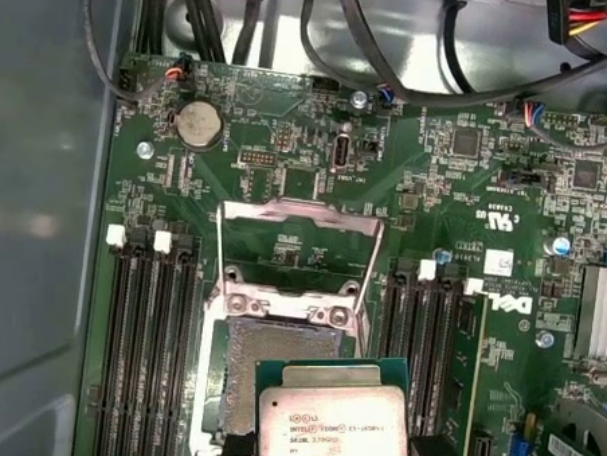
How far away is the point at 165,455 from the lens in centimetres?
24.0

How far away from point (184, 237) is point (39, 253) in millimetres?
57

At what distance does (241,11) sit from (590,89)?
0.580ft

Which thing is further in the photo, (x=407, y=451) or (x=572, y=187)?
(x=572, y=187)

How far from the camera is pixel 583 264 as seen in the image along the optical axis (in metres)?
0.247

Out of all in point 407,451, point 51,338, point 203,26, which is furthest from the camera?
point 203,26

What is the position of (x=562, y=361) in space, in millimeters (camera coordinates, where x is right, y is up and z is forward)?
(121, -62, 246)

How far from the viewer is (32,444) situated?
0.210 m

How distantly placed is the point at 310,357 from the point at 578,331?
0.414 feet

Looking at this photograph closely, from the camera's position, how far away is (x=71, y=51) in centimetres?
20.3

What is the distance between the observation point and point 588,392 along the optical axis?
245mm

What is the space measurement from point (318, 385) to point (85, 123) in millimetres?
148

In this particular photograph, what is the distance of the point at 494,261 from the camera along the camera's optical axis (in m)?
0.247

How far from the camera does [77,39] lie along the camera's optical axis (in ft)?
0.674

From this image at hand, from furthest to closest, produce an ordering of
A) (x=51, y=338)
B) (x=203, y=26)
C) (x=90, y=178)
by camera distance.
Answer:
(x=203, y=26)
(x=90, y=178)
(x=51, y=338)

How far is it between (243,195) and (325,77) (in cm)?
6.6

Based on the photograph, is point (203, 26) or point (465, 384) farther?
point (203, 26)

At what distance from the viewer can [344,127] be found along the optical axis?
0.234 metres

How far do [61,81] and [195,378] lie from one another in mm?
137

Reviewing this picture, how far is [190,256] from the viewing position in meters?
0.232

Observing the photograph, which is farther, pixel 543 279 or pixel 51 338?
pixel 543 279

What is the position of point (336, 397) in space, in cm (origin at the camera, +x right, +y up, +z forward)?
(0.9, -4.8, 15.0)

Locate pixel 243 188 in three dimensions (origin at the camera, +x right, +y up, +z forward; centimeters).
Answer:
(-2.8, 1.8, 24.6)
